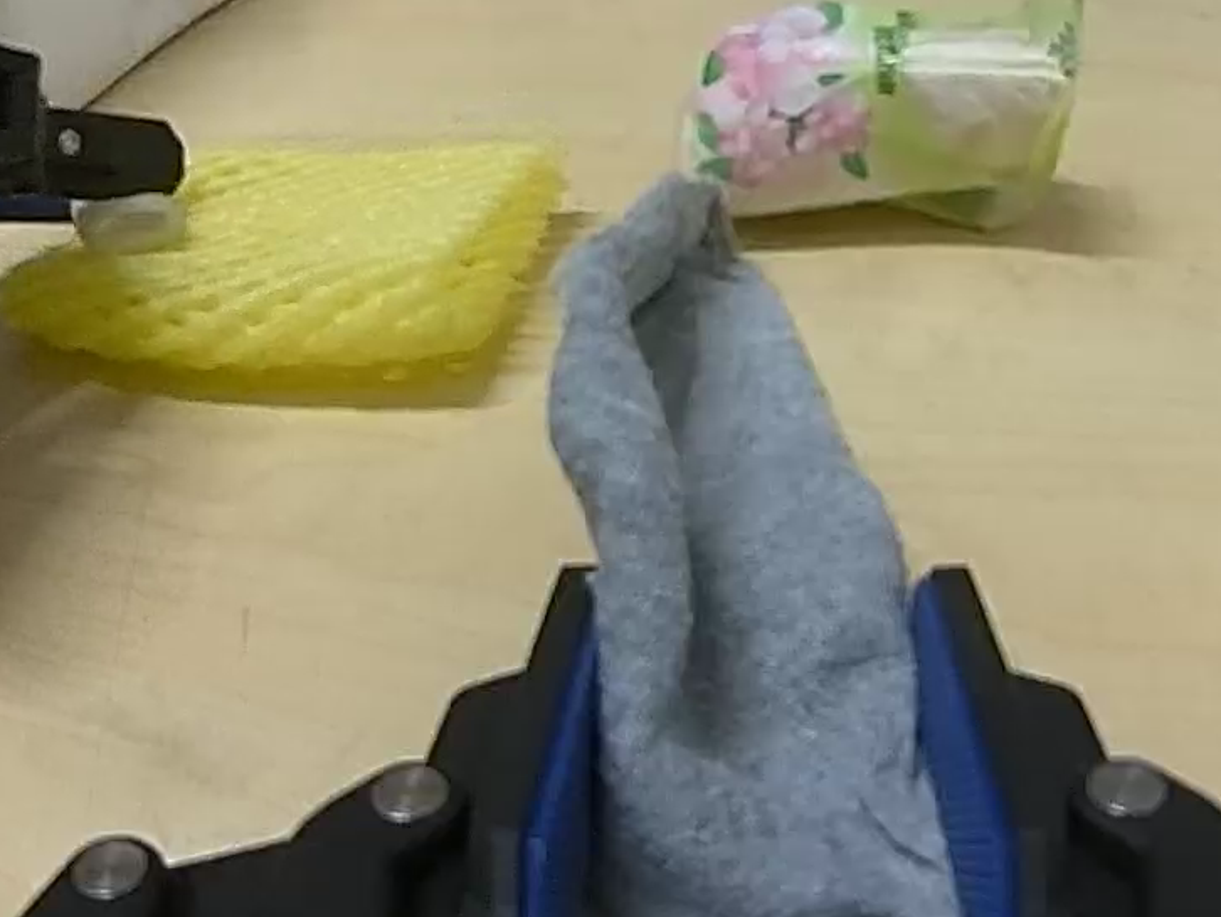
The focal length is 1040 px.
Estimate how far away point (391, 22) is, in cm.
31.9
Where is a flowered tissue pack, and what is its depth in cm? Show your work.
Pixel: (882, 105)
Endpoints: (692, 106), (1073, 106)
Span in the image = 1073 - 692 = 381 px
Real span ≈ 7.2 cm
Distance = focal length · real span / span in the image = 1040 · 7.2 / 381 = 19.7 cm
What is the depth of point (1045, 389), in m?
0.170
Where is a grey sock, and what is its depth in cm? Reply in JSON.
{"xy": [744, 584], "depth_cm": 11.7}
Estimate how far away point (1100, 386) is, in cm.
17.1
